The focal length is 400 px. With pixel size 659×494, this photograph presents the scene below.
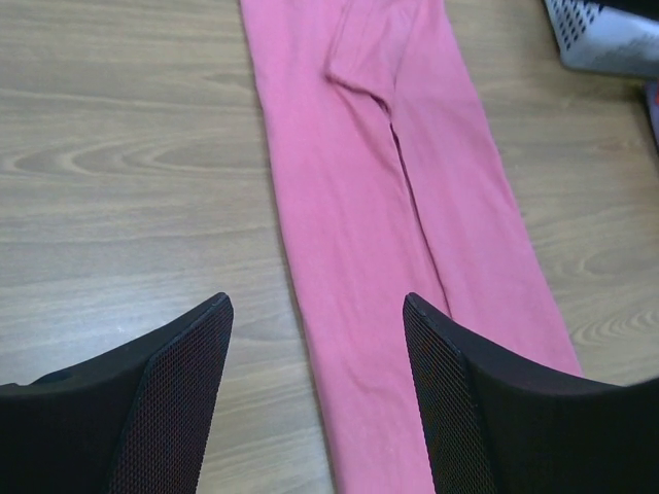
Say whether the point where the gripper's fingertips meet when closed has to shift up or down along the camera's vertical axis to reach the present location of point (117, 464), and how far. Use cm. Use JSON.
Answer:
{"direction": "down", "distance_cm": 2.0}

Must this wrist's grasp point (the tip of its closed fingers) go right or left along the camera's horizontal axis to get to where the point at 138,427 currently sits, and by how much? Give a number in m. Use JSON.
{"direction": "left", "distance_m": 0.032}

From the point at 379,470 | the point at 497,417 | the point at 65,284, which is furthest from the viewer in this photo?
the point at 379,470

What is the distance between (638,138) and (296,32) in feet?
1.518

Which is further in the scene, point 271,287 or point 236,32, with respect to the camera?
point 236,32

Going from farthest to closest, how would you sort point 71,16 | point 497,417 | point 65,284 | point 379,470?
1. point 71,16
2. point 379,470
3. point 65,284
4. point 497,417

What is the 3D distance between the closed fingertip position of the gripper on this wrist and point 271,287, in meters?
0.177

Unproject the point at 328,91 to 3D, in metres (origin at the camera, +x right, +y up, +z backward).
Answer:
(-0.003, 0.154, -0.385)

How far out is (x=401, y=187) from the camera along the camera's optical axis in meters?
0.369

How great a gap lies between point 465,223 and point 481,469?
0.334 metres

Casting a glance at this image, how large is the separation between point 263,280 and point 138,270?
9.1cm

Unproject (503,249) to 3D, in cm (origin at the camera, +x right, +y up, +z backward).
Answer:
(16.8, 0.2, -39.5)

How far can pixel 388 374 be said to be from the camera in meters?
0.322

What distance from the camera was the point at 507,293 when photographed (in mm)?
384

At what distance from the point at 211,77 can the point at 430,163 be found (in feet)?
0.715

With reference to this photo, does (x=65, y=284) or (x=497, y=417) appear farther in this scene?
(x=65, y=284)

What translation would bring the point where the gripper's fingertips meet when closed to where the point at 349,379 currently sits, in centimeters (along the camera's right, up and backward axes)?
(2.0, -7.9, -16.0)

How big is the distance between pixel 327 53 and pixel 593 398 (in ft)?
1.359

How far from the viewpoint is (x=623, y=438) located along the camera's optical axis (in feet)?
0.140

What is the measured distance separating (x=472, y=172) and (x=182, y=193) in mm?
278

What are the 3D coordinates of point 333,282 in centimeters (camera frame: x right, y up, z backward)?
(0.1, -2.4, -32.2)

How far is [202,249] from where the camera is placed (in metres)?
0.311

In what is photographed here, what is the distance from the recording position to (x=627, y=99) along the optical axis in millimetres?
539

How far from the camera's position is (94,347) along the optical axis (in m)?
0.271

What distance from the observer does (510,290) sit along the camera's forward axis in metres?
0.386

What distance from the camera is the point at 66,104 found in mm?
307
